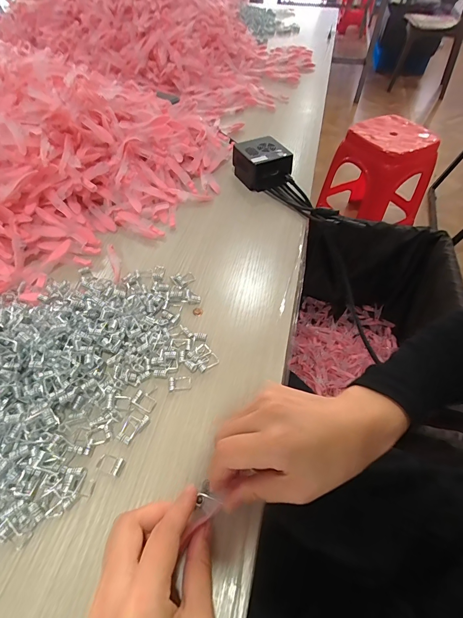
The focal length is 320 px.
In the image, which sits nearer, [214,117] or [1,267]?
[1,267]

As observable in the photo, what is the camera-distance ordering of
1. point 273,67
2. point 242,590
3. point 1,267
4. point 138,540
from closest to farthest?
point 138,540, point 242,590, point 1,267, point 273,67

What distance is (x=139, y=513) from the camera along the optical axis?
218 millimetres

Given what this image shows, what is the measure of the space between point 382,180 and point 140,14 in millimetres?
1036

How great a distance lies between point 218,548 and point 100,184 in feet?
1.589

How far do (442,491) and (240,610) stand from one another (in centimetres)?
27.4

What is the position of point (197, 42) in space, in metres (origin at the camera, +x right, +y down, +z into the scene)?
(-0.081, -0.634, 0.767)

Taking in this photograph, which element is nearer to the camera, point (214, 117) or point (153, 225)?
point (153, 225)

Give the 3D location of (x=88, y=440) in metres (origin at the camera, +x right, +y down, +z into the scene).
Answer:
(-0.124, 0.115, 0.281)

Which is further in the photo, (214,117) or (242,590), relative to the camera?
(214,117)

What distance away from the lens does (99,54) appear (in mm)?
722

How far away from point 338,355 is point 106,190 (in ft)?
2.803

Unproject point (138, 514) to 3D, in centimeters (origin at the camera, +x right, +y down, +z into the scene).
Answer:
(-6.3, 13.9, 21.8)

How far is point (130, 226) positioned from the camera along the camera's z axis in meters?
0.460

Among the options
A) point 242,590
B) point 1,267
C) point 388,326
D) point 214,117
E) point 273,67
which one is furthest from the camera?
point 388,326

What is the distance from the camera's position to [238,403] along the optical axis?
30.9 cm

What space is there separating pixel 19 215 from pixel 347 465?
0.462 meters

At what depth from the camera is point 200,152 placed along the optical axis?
0.558 meters

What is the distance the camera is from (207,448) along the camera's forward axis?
28.2cm

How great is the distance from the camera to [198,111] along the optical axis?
0.687 m

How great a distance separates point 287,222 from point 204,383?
0.961 feet

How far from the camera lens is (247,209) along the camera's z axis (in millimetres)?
514

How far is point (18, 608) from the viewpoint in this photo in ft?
0.715
